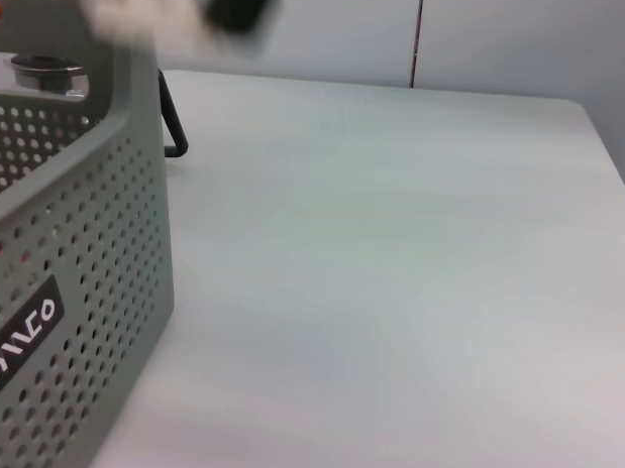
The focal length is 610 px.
estimated depth of the spot at pixel (237, 147):
642 mm
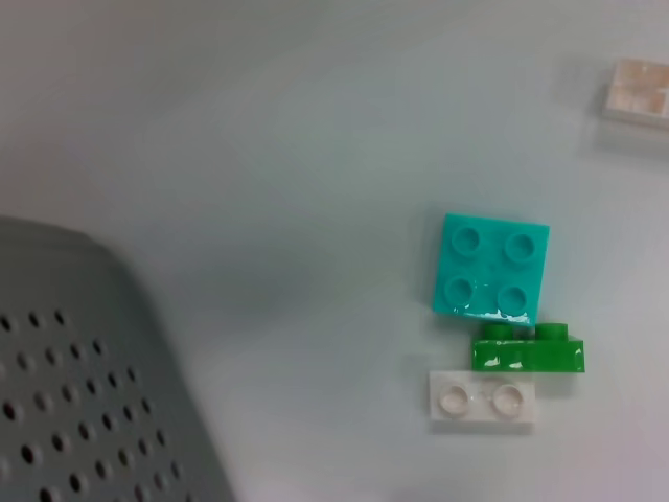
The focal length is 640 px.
estimated depth of the spot at pixel (560, 456):
195 mm
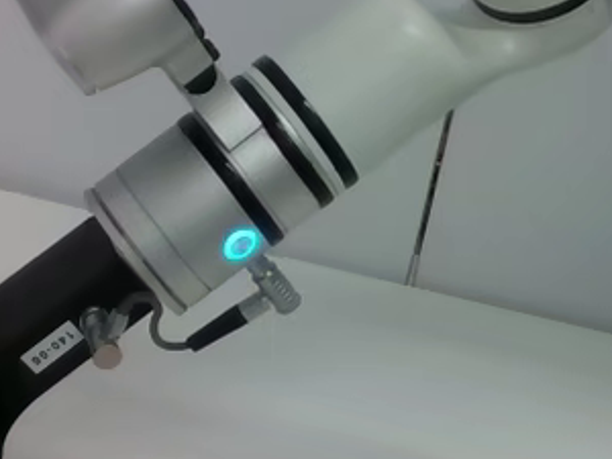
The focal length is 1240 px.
estimated depth of the spot at pixel (358, 290):
794 mm
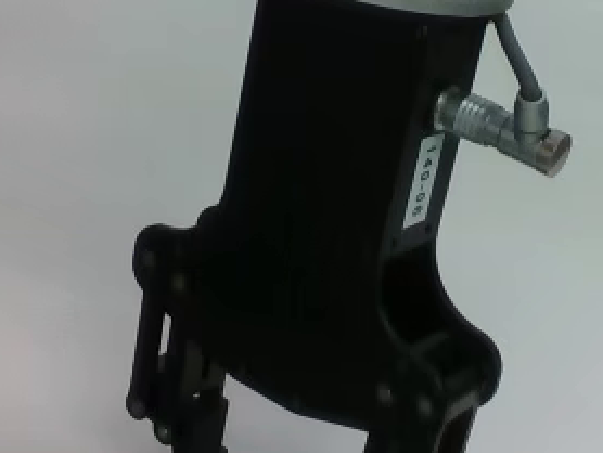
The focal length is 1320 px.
estimated depth of the spot at pixel (244, 233):
261 mm
